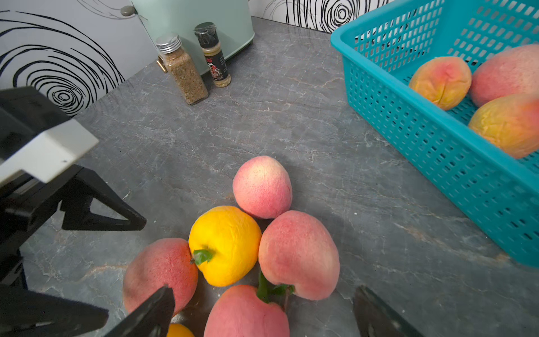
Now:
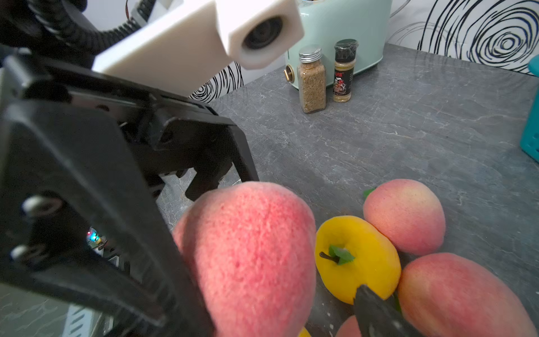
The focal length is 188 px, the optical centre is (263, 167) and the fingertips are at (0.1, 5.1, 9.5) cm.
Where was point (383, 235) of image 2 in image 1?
[244, 212]
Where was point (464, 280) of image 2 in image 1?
[288, 233]
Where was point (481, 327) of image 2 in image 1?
[294, 266]
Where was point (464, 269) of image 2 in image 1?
[291, 223]
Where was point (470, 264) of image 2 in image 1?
[298, 216]
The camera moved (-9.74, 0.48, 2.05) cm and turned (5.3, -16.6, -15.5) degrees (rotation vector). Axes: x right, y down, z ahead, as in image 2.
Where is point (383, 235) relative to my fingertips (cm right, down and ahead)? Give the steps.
Same point in image 1: (244, 212)
Lens distortion: small
With the camera's turn undone = (244, 212) rotated by (-5.3, 16.6, 15.5) degrees = (284, 231)
Shift in x = 284 - 383 = -99 px
Pixels from centre = 284 - 263 = 21 px
Depth = (focal length * move right - pixels from centre * move ahead) / shift = (188 * (-9.74) - 21 * 2.05) / (-99) = (-1831.12 - 43.05) / (-99) = -1874.17 / (-99) = 18.9 cm
Right of the camera ≈ 12.1 cm
Down from the camera ≈ 6.3 cm
From the fingertips = (right, down, depth) - fingertips = (12.1, 6.3, 18.9) - (0.1, 5.1, 9.5) = (12.0, 1.2, 9.4) cm
Would closing now pinch that exact spot? no
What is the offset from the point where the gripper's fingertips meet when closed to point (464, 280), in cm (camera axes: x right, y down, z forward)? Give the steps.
Same point in image 1: (288, 233)
Lens distortion: small
With the camera's turn undone = (288, 233) rotated by (-5.3, 16.6, 15.5) degrees = (325, 272)
Shift in x = 325 - 464 = -139 px
Pixels from centre = 325 - 263 = 62 px
Depth = (focal length * move right - pixels from centre * move ahead) / shift = (188 * (-9.74) - 62 * 2.05) / (-139) = (-1831.12 - 127.1) / (-139) = -1958.22 / (-139) = 14.1 cm
Right of the camera ≈ 15.1 cm
Down from the camera ≈ 7.9 cm
From the fingertips = (right, down, depth) - fingertips = (15.1, 7.9, 14.1) - (0.1, 5.1, 9.5) = (15.0, 2.8, 4.6) cm
Would closing now pinch that exact spot? no
